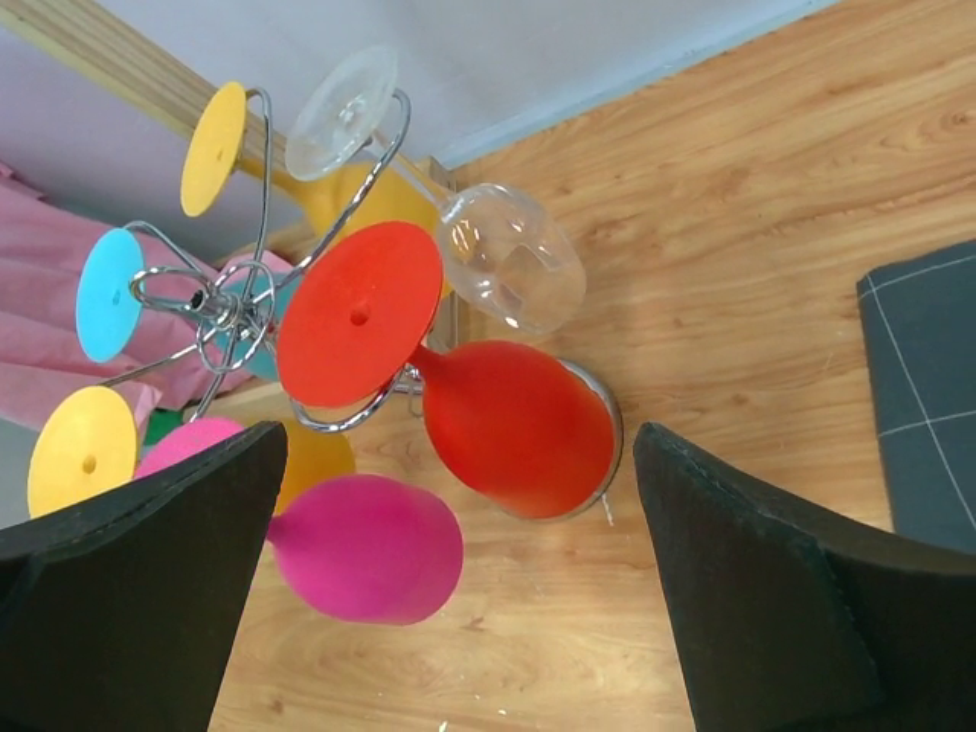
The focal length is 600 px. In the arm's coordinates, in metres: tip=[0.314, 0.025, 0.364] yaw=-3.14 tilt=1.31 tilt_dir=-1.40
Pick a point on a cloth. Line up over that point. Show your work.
Cloth: pixel (920, 301)
Going straight down, the gripper lands at: (738, 548)
Gap right in the picture ~ 0.142 m
Gap up in the picture ~ 0.148 m
Picture right, in the arm's axes = (cos(yaw), sin(yaw)) = (cos(-3.14), sin(-3.14)) = (-1.000, -0.002)
Picture up, in the arm's axes = (-sin(yaw), cos(yaw)) = (0.002, -1.000)
Move = gap right * picture right + gap up * picture up = 0.142 * (-1.000, -0.002) + 0.148 * (0.002, -1.000) = (-0.142, -0.148) m
New position = tip + move = (0.314, 0.025) + (-0.142, -0.148) = (0.172, -0.123) m
Distance to move = sqrt((-0.142)**2 + (-0.148)**2) = 0.205 m
Lined up to begin with (within 0.02 m)? 0.205 >= 0.02, so no
